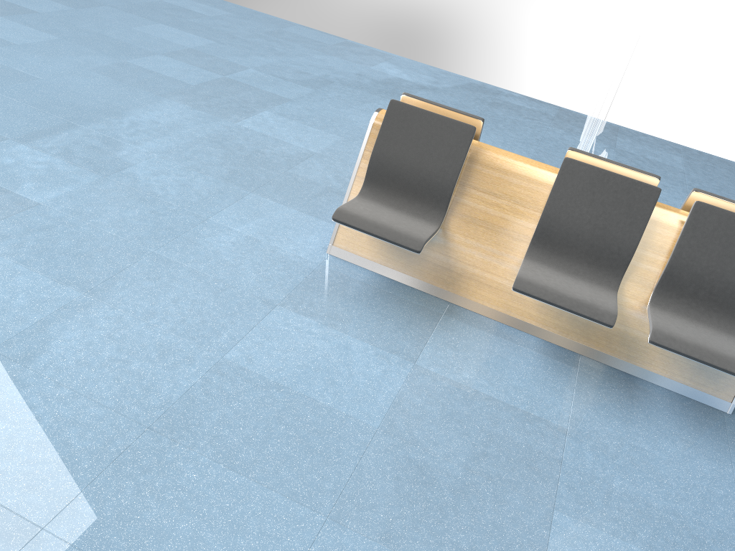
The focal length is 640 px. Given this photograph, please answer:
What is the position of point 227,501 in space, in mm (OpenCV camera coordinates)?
(-472, 763, 2152)

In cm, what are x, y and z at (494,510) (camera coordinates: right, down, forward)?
(47, 87, 236)

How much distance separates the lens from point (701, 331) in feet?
9.97

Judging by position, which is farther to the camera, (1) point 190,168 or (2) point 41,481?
(1) point 190,168

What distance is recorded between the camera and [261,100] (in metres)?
5.73

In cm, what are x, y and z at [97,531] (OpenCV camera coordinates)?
(-83, 79, 196)

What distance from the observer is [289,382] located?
2.71 m

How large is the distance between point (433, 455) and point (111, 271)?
177cm

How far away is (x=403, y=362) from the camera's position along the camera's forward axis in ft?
9.79

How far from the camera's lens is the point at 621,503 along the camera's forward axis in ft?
8.30

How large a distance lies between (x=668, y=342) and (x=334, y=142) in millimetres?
3182

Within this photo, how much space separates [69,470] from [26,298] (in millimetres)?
1004

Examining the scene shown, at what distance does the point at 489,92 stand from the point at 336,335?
5607 millimetres

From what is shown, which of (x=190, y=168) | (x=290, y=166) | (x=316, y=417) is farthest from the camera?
(x=290, y=166)

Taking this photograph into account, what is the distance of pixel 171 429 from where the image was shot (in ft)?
7.74

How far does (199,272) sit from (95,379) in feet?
2.95

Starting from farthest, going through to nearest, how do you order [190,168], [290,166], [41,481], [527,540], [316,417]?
[290,166] → [190,168] → [316,417] → [527,540] → [41,481]

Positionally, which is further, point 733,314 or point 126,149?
point 126,149

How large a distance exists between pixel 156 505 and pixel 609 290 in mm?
2319

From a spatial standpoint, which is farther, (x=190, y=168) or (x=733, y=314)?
(x=190, y=168)

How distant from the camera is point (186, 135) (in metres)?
4.70

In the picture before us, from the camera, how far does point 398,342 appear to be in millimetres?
3110

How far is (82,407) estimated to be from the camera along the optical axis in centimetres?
235
